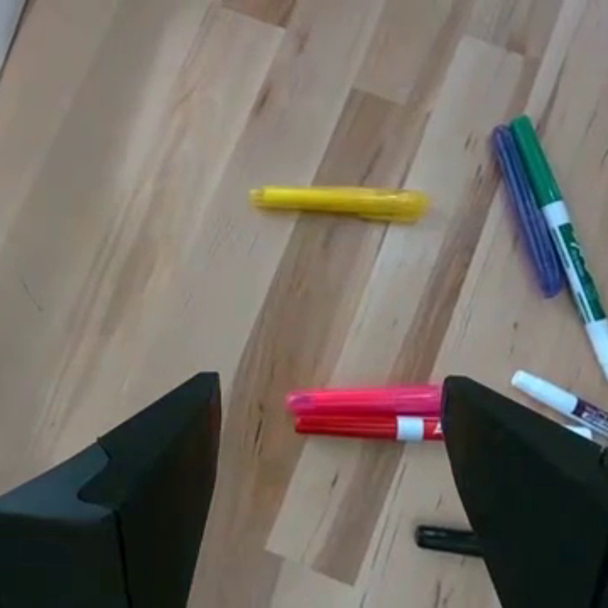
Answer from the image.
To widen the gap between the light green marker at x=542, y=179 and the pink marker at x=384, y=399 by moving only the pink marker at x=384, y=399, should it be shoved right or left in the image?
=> left
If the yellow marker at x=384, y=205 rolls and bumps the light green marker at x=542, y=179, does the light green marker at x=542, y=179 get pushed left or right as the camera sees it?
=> right
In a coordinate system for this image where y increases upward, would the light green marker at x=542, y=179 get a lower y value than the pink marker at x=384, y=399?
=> no
